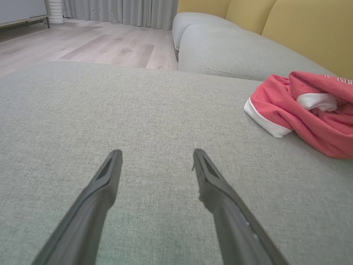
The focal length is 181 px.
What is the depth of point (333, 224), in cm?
13.9
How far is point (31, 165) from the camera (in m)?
0.157
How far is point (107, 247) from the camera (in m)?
0.118
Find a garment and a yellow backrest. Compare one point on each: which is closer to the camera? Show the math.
Garment: at (326, 125), depth ≈ 17.6 cm
Yellow backrest: at (326, 33), depth ≈ 78.1 cm
Comparison: 17.6 < 78.1
Closer to the camera: garment
